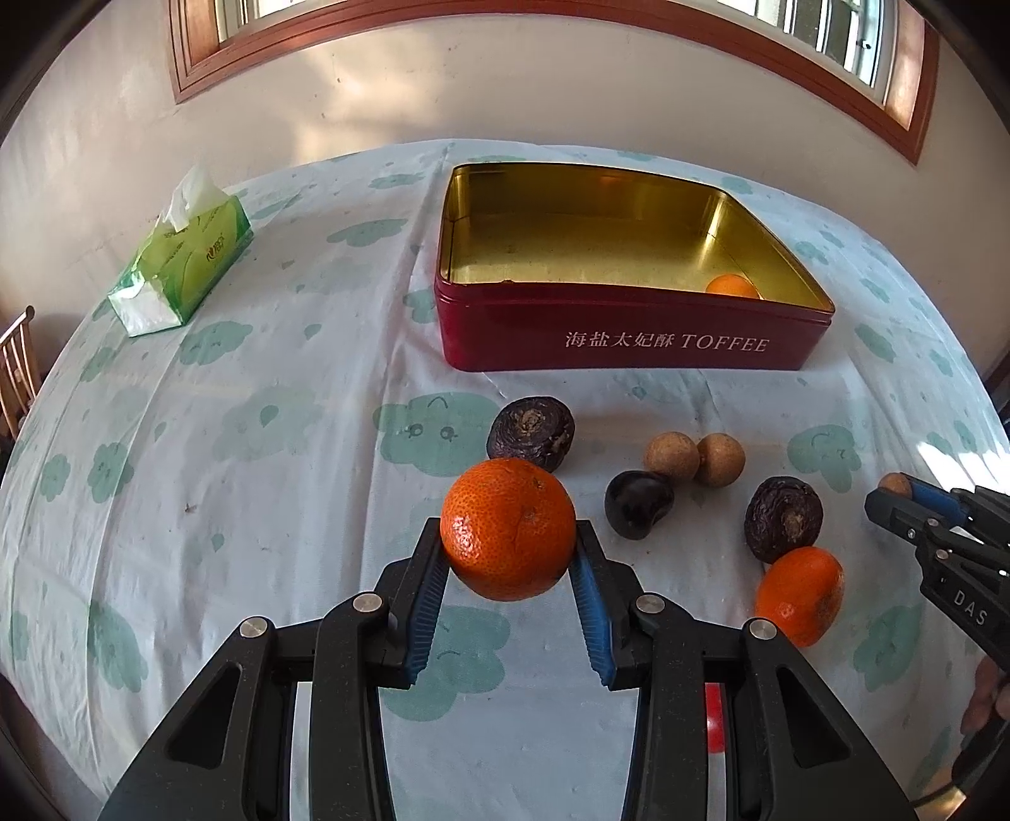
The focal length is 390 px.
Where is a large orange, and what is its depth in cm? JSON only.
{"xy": [506, 514], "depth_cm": 9.8}
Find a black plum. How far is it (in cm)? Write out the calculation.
Position in the image: (639, 497)
Opposite edges: (611, 527), (660, 474)
Size in pixels = √((660 − 611)² + (527 − 474)²) = 72 px
Real size ≈ 2.7 cm
Depth = focal length × real size / size in pixels = 390 × 2.7 / 72 = 14.6 cm
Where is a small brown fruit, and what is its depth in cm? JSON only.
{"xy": [724, 457], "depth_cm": 14.2}
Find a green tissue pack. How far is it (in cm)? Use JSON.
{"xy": [201, 235], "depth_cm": 22.1}
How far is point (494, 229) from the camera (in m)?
0.28
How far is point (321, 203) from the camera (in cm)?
32.9
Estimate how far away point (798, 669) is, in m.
0.05
